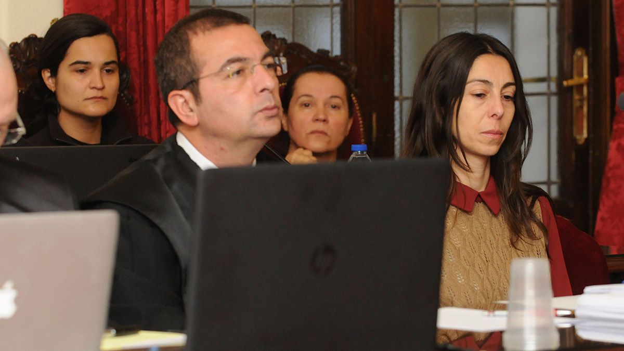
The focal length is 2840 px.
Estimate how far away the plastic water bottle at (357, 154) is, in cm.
587.2
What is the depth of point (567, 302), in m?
4.917
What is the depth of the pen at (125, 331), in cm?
427.4
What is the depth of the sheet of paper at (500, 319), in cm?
478.9
